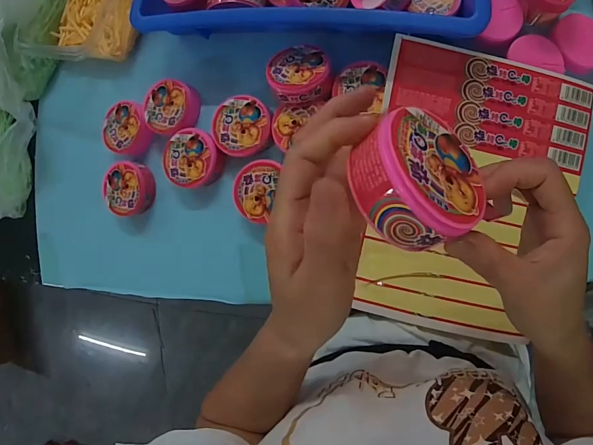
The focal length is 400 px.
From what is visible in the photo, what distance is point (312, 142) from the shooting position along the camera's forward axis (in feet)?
0.58

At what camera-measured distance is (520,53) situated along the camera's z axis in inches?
12.89

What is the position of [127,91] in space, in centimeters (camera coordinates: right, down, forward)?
(-22.4, -16.3, 47.1)

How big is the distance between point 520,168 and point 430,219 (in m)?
0.07

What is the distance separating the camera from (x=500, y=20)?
1.086ft

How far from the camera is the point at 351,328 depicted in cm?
41.5

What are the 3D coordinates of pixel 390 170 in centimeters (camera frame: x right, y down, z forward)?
(3.7, -2.0, 15.3)

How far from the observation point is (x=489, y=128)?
0.35 meters

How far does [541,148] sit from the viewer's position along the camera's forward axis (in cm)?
33.6

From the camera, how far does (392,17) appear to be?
0.34 m

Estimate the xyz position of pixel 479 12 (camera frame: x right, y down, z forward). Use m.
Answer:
(0.161, -0.187, 0.296)

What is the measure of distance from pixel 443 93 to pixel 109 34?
0.41m

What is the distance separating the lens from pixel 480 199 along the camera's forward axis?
0.569ft

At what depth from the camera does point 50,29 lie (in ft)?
1.48
